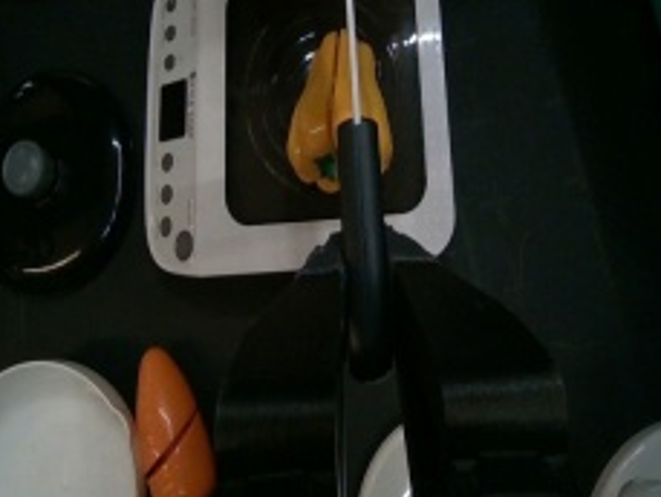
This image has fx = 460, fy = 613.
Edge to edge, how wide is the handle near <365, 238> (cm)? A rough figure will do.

1 cm

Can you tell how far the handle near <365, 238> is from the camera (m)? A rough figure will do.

0.11 m

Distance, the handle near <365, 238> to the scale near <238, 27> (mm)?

187 mm

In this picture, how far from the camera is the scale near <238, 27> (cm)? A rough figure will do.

27 cm

